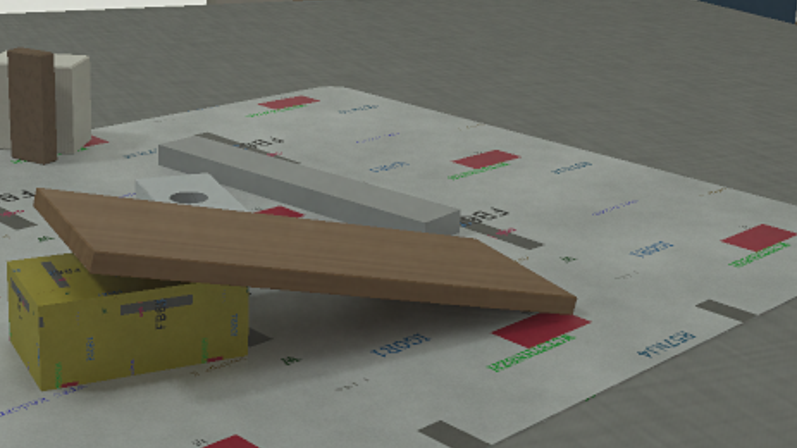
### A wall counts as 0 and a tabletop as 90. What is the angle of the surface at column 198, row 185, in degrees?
88

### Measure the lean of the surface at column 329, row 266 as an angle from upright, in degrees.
77

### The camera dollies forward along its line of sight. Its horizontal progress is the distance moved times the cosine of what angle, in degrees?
19

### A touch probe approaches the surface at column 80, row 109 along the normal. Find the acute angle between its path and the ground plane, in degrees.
0

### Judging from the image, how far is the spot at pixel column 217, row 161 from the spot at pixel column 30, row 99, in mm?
102

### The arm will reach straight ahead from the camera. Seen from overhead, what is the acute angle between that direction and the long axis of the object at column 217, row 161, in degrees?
53

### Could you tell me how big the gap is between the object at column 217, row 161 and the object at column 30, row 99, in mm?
52

